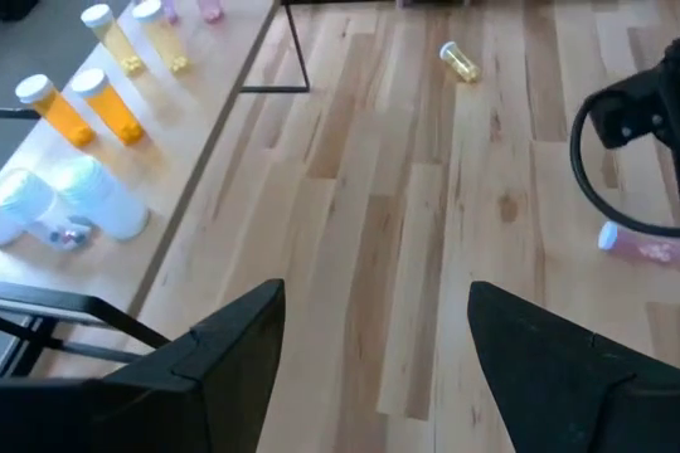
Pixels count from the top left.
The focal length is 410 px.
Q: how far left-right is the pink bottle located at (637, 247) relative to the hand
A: Right by 27.2 centimetres
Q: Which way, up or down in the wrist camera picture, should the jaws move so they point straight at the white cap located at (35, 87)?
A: Up
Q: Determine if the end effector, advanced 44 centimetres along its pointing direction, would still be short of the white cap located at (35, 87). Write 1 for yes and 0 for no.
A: 0
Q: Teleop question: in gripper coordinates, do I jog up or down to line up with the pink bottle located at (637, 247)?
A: Down
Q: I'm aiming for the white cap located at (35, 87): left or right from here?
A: Left
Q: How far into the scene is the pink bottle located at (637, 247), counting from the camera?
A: 39.4 centimetres
